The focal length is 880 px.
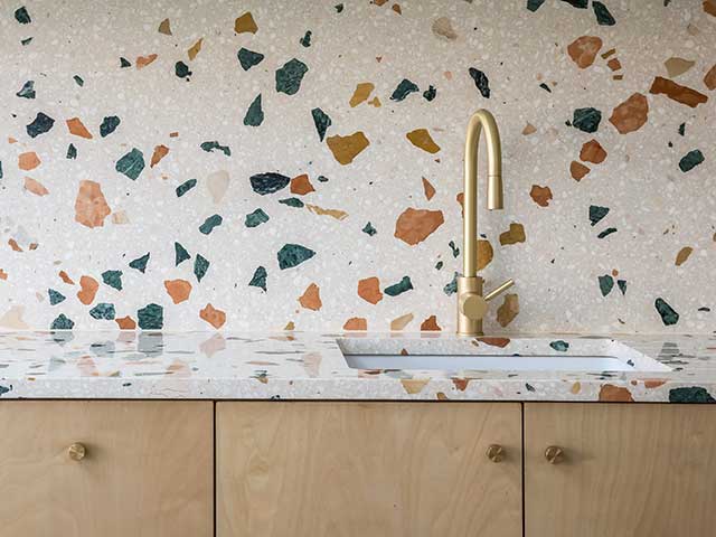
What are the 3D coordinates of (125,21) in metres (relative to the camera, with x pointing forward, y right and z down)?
(1.79, -0.47, -0.50)

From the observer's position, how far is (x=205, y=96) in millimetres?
1799

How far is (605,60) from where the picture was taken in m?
1.79

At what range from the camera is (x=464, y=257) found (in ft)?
5.70

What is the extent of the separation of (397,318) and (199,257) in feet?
1.40

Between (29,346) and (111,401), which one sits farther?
(29,346)

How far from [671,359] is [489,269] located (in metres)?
0.45

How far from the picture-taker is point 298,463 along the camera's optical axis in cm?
125

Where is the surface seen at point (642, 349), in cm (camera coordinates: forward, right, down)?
(161, 52, 15)

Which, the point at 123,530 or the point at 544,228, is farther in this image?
the point at 544,228

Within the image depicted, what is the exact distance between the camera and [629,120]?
1.80 meters

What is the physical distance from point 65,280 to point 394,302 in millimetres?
680

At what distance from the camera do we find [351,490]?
4.09 feet

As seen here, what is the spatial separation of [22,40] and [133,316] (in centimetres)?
60

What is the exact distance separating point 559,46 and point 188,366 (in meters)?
1.00

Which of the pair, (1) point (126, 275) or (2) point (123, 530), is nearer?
(2) point (123, 530)

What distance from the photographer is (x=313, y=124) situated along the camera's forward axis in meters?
1.80

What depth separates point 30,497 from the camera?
126 centimetres

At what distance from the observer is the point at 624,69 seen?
180 cm

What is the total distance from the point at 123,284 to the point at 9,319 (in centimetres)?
24

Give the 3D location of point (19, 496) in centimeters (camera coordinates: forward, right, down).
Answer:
(126, -48, 32)
